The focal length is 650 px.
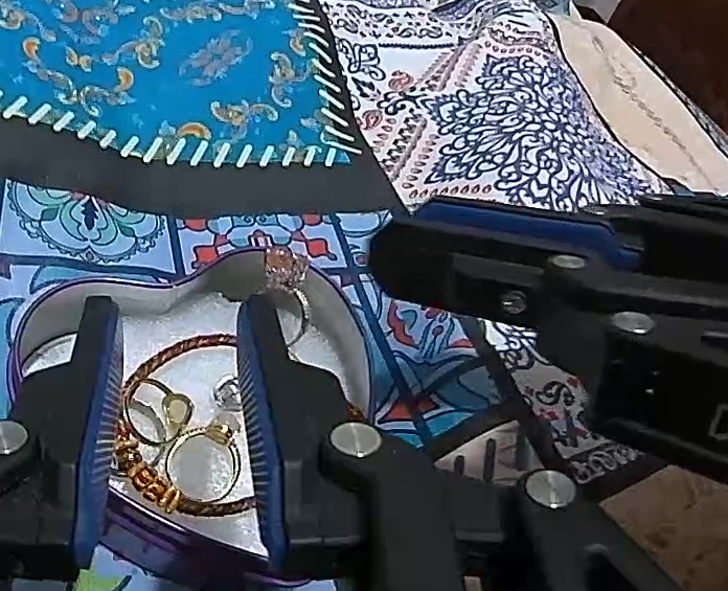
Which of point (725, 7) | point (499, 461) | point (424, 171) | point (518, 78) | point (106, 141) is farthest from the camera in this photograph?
point (725, 7)

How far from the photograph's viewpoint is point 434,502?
0.255ft

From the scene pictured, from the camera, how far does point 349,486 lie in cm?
8.2

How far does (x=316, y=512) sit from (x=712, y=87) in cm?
214.0

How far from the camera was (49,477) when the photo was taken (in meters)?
0.07

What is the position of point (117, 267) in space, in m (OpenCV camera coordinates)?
(-0.082, -0.008, 0.205)

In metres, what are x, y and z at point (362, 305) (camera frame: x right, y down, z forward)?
(0.000, 0.004, 0.240)

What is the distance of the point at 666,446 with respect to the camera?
0.09 meters

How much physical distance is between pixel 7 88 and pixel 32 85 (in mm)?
12

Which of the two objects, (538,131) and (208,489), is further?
(538,131)

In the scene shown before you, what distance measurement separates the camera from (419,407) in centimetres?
20.2

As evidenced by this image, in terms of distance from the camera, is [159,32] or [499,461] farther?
[159,32]

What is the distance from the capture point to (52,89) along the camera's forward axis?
224mm

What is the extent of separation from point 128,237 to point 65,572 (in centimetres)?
16.2

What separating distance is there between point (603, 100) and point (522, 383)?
264 millimetres

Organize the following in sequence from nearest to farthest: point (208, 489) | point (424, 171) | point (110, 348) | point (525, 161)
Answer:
point (110, 348)
point (208, 489)
point (525, 161)
point (424, 171)

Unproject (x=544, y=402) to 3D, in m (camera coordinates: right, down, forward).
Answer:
(0.058, 0.035, 0.199)

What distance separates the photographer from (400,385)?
212mm

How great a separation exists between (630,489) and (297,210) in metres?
0.17

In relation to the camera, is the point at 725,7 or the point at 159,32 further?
the point at 725,7

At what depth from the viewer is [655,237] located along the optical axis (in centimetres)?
14.9

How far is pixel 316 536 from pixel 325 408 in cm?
2.4

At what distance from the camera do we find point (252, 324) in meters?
0.11
